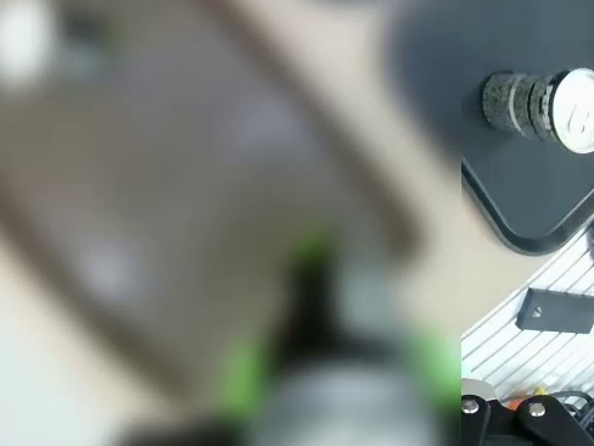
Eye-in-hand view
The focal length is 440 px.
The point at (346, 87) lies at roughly 0.334 meters from the camera.
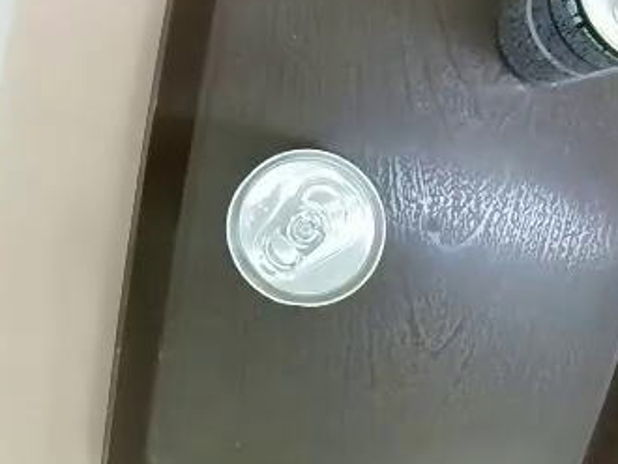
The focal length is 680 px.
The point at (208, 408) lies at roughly 0.356 meters from the camera.
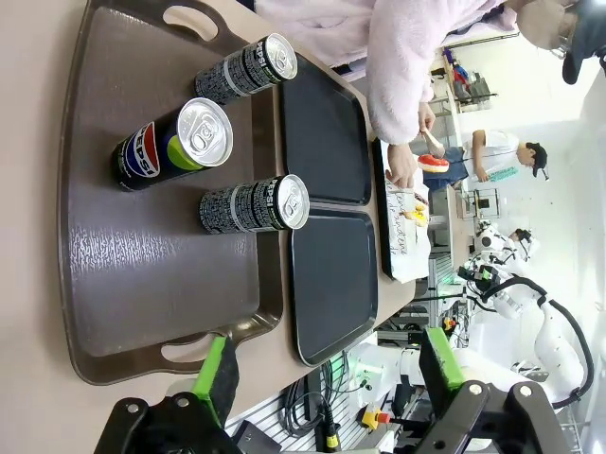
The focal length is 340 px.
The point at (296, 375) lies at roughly 0.513 meters from the camera.
